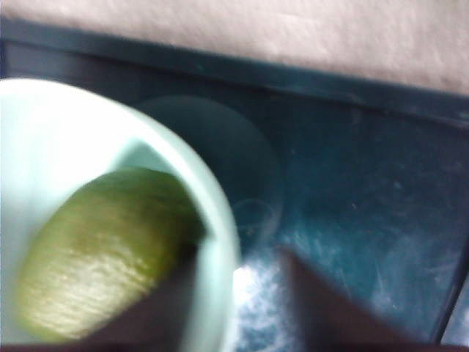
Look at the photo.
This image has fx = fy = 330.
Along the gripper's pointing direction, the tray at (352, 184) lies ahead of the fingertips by 1.4 centimeters.
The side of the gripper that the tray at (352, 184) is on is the right.
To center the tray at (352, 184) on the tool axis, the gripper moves 4.2 centimeters right and 2.2 centimeters up.
